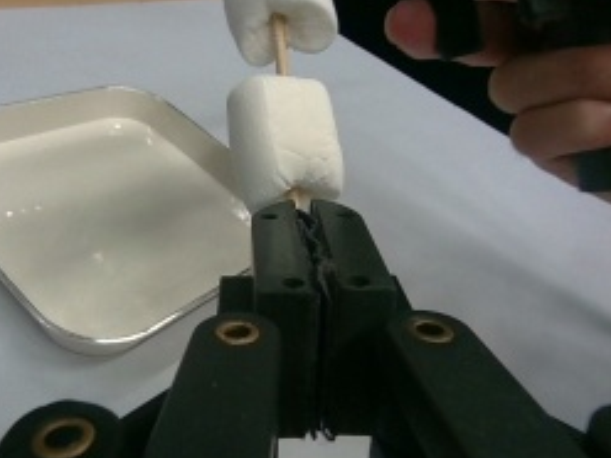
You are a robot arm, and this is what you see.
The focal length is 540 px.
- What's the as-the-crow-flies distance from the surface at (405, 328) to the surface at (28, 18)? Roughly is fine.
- 16 inches
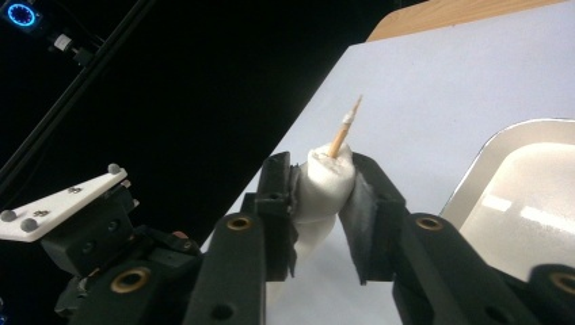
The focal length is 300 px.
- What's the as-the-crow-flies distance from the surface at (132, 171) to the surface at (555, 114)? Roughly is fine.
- 42 inches
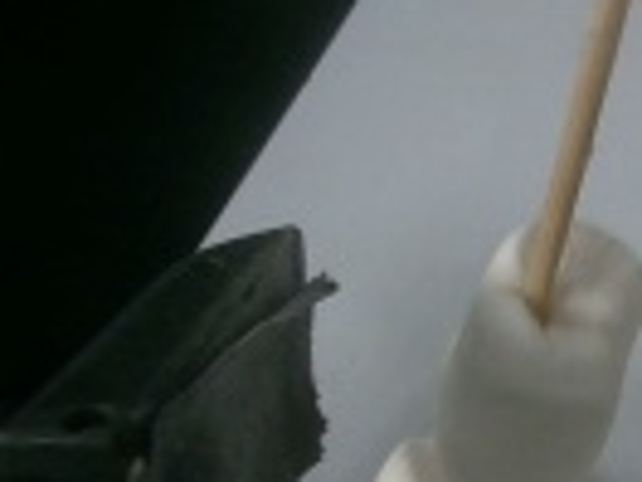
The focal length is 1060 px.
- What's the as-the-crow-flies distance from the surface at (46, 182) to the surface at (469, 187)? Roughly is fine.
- 31 inches
